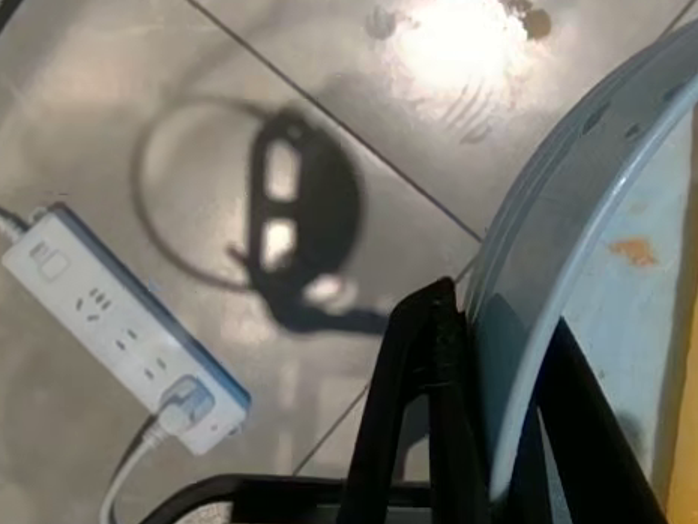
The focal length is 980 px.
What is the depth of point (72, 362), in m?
0.757
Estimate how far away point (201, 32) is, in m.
0.698
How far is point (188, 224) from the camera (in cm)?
73.5
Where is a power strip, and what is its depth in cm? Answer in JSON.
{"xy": [59, 258], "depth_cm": 70.4}
